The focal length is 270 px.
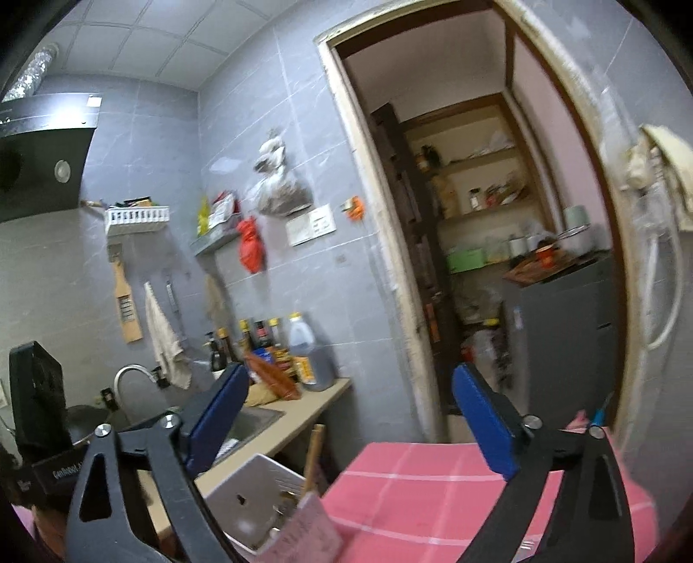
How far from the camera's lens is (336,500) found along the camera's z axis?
1.096 feet

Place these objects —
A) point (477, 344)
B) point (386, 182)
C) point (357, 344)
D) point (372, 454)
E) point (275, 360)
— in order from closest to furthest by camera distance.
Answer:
point (372, 454)
point (386, 182)
point (357, 344)
point (275, 360)
point (477, 344)

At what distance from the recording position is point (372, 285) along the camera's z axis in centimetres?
75.2

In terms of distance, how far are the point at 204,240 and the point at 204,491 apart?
0.859m

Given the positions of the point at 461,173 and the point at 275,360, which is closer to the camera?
the point at 275,360

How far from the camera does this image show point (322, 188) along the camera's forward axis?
0.766 meters

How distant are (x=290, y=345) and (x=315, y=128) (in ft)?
2.333

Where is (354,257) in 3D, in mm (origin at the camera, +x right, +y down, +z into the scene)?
(19, -100, 762)

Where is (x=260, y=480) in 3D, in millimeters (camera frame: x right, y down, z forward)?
(-104, 224, 247)

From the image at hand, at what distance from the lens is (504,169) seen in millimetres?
1575

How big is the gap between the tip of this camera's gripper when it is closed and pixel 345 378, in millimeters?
755

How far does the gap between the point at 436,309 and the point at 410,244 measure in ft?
2.525

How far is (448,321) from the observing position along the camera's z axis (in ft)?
4.703

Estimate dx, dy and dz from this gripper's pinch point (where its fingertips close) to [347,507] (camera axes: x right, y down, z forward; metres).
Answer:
(-0.002, 0.296, 0.183)

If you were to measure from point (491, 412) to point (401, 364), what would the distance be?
704mm

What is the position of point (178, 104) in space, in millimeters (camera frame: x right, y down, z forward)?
(-875, -971, 910)

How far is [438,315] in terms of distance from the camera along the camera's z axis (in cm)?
145.6

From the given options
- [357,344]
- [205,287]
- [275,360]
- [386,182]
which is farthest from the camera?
[205,287]

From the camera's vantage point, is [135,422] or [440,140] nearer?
[135,422]

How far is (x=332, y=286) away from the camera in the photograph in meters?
0.812

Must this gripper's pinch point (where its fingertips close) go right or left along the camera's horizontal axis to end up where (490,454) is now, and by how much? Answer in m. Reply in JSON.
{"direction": "right", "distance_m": 0.049}

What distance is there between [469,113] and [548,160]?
0.700m

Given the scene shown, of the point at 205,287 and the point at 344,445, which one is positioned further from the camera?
the point at 205,287

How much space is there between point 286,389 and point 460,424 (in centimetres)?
119.2

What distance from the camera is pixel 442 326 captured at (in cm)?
145.3

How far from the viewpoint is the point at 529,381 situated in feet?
2.873

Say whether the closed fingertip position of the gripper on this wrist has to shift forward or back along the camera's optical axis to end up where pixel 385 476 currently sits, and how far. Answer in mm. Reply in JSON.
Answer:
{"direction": "forward", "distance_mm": 227}
